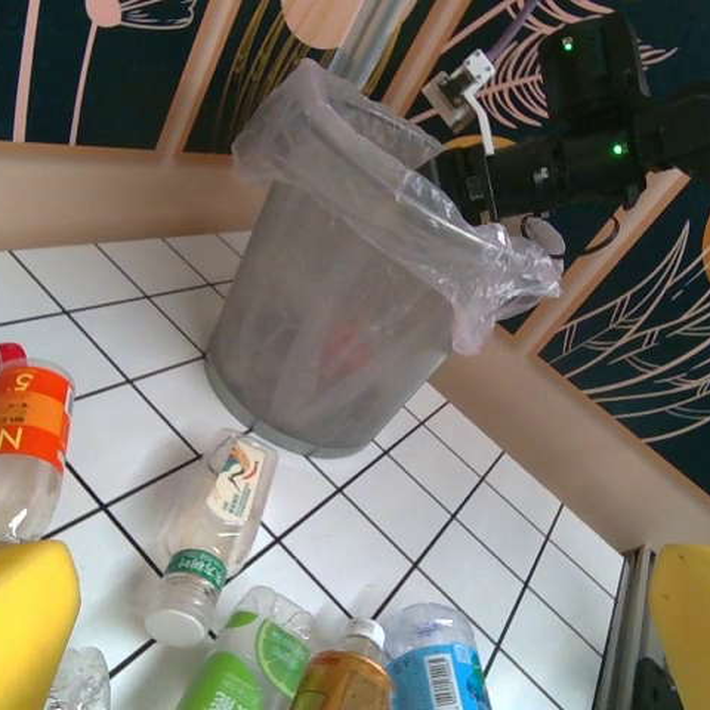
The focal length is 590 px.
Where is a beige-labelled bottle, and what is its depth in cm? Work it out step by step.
Pixel: (215, 524)
Endpoints: (165, 642), (252, 436)
Size in the image = √((252 - 165)² + (642 - 436)²) = 224 px
Physical size ≈ 16.4 cm
Distance from the camera = focal length · physical size / size in the image = 590 · 16.4 / 224 = 43.2 cm
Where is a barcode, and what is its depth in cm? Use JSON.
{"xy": [441, 676], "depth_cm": 39.0}
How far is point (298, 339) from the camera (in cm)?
51.5
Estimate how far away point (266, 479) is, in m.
0.455
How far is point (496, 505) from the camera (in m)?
0.689
